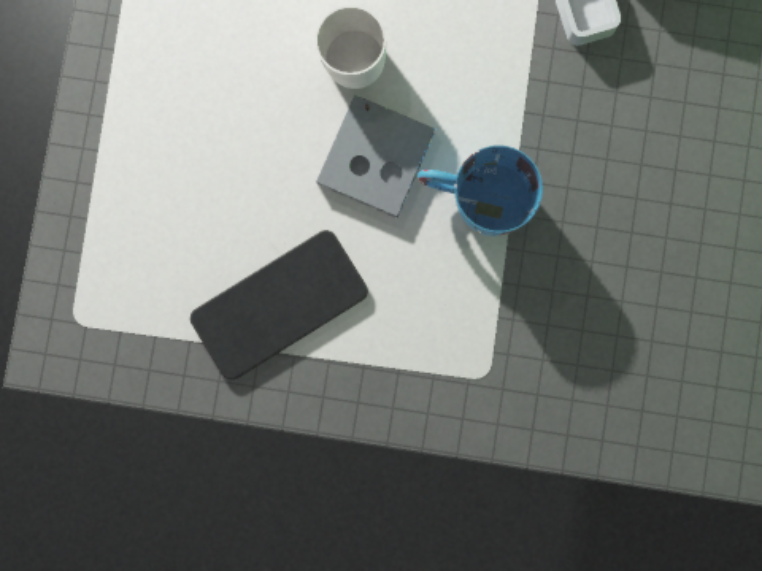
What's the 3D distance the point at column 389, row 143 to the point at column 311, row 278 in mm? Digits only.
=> 142
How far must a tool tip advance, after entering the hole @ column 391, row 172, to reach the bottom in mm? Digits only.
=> 6
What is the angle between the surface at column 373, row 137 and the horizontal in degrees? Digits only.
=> 0
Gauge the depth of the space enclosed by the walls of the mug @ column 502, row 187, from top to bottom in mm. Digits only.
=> 60
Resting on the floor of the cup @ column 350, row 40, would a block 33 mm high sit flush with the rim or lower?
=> Yes
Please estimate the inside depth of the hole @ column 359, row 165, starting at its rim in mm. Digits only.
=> 8
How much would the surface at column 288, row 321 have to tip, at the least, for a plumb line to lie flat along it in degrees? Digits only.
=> 90
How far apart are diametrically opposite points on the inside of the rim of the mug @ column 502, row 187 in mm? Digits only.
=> 73
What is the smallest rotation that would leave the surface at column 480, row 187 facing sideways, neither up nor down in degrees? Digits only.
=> 90
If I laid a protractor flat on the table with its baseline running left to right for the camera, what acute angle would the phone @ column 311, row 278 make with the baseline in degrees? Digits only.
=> 32
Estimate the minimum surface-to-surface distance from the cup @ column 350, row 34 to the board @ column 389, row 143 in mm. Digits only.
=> 7
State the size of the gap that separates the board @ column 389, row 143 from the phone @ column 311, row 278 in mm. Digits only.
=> 35
